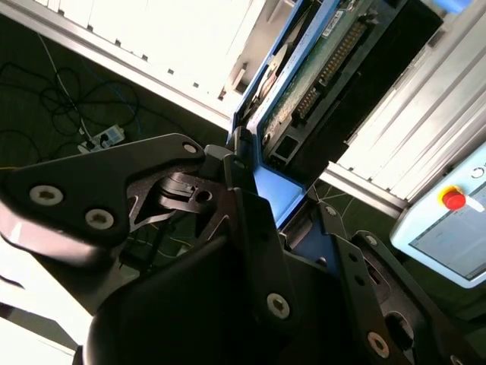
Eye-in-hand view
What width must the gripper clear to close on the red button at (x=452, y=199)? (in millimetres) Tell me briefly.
The red button at (x=452, y=199) is approximately 28 millimetres in width.
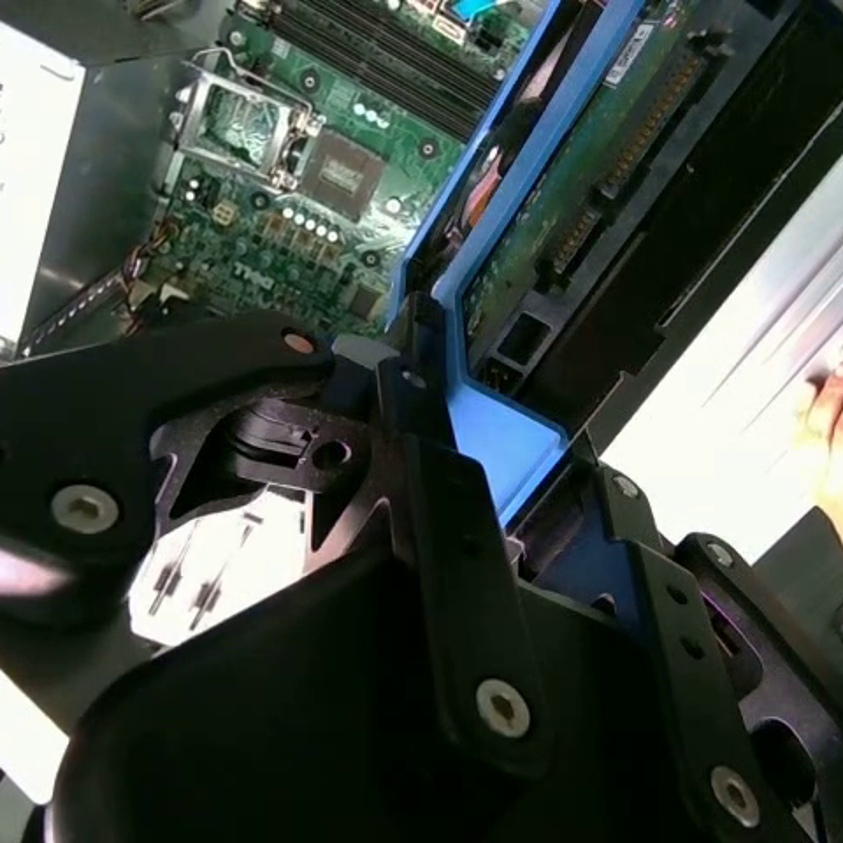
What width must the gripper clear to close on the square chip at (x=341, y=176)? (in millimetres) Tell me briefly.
The square chip at (x=341, y=176) is approximately 42 millimetres in width.
